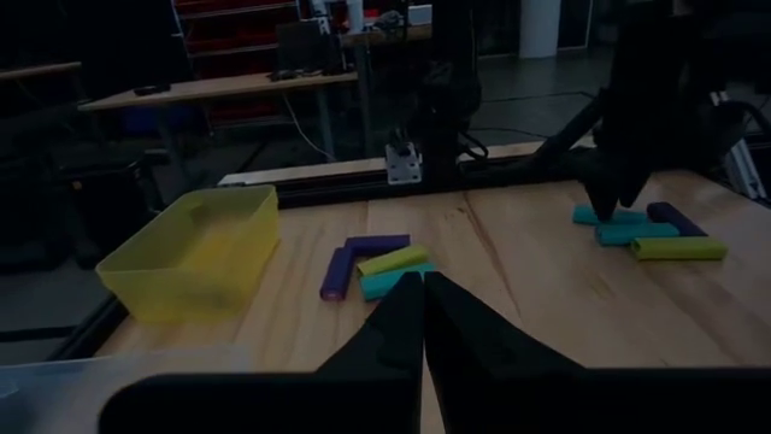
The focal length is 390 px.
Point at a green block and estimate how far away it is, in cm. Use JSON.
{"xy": [378, 283], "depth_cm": 38.4}
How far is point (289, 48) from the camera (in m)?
2.668
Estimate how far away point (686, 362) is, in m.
0.285
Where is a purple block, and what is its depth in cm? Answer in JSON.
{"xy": [663, 212], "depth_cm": 44.7}
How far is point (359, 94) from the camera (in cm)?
258.8
